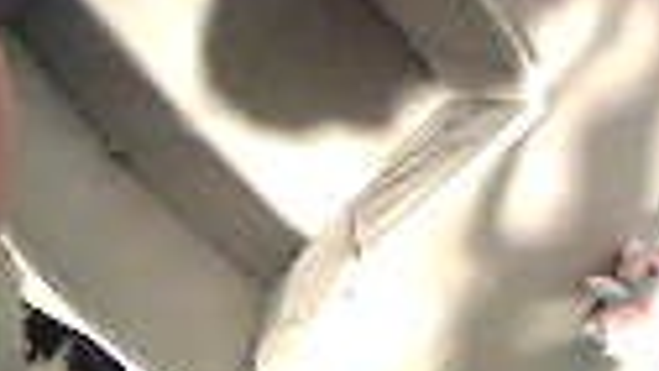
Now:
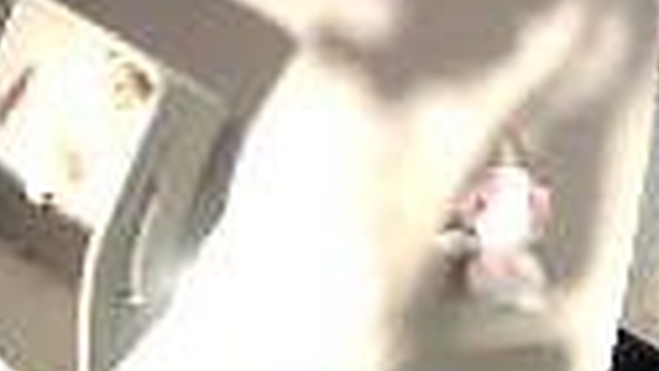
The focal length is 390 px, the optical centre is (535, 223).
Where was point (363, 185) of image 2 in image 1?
[543, 212]
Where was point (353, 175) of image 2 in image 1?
[539, 200]
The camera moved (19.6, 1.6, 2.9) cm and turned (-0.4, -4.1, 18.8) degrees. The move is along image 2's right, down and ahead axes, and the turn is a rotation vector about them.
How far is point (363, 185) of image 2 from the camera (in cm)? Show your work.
Match in image 1: (543, 212)
Lens distortion: too large to triangulate
Estimated depth ≈ 35.6 cm
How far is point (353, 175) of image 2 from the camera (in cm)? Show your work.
Match in image 1: (539, 200)
Lens distortion: too large to triangulate
Estimated depth ≈ 35.0 cm
